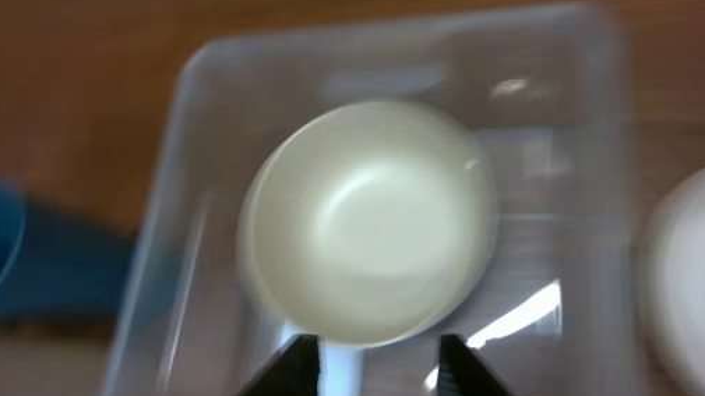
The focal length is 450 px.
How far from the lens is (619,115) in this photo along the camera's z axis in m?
0.35

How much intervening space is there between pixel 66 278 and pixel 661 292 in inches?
16.11

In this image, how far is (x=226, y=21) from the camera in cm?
52.5

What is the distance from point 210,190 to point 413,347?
0.20 m

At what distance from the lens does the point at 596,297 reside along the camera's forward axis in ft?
1.04

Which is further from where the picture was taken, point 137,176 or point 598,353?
point 137,176

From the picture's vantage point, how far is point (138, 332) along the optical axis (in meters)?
0.28

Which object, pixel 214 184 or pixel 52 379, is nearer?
pixel 214 184

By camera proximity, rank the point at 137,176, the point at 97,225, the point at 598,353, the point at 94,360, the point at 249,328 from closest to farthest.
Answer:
the point at 598,353
the point at 97,225
the point at 249,328
the point at 94,360
the point at 137,176

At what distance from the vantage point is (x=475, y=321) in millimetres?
339

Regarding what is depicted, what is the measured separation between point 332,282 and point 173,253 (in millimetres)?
113

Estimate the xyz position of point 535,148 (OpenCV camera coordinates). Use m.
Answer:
(0.148, -0.040, 0.361)

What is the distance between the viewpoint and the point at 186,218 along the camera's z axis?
0.32 m

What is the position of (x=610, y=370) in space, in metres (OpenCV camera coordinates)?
(0.177, 0.118, 0.302)

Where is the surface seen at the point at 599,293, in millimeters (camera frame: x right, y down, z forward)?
(178, 69, 318)

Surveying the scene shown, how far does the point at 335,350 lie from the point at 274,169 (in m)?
0.15

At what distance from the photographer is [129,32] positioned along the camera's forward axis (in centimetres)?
57.6

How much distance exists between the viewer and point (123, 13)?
592 millimetres

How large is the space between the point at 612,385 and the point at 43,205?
399mm

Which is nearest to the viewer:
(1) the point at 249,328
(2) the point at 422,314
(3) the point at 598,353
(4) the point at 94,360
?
(2) the point at 422,314

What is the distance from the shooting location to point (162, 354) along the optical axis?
30.0 centimetres

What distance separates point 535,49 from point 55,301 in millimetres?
359

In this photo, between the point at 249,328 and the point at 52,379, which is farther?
the point at 52,379
